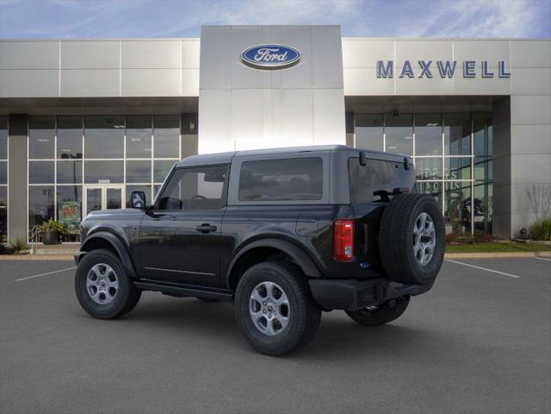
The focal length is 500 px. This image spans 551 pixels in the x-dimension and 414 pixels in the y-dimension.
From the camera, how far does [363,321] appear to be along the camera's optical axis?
5.72 metres

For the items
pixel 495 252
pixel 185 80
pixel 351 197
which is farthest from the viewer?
pixel 185 80

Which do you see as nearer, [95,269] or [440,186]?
[95,269]

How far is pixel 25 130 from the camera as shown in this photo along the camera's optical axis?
21.2 meters

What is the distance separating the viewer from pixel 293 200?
4.69 metres

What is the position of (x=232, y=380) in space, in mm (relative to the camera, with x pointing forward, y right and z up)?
(3934, -339, -1379)

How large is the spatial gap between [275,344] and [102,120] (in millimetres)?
19145

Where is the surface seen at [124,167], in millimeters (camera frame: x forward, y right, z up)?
(21188, -6467, 1677)

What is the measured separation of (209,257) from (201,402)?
1.85 metres

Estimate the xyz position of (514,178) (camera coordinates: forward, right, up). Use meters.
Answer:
(19.28, 9.31, 1.09)

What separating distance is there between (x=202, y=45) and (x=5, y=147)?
34.1 feet

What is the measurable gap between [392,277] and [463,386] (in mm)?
1075

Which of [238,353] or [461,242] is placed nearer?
[238,353]

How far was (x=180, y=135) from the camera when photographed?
69.3 feet

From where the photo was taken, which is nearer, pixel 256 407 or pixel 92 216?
pixel 256 407

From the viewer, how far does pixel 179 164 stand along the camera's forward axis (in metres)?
5.66

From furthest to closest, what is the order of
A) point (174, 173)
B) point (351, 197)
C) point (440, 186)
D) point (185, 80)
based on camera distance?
point (440, 186) > point (185, 80) > point (174, 173) > point (351, 197)

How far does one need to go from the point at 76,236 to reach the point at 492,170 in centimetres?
1787

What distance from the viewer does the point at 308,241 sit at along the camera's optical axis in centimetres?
437

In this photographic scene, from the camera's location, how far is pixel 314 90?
17094mm

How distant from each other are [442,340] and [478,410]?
1.89 meters

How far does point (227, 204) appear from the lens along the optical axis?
5137mm

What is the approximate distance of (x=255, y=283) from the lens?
467 cm
